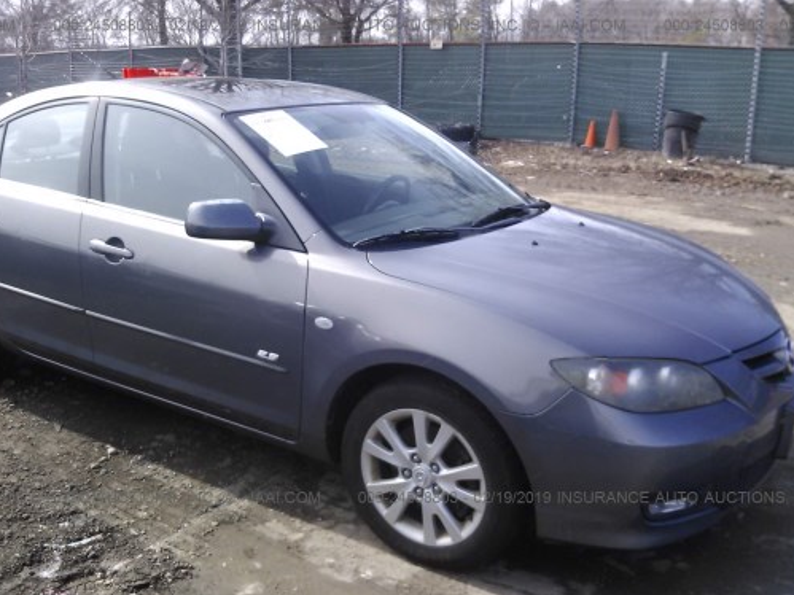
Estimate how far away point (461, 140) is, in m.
5.406
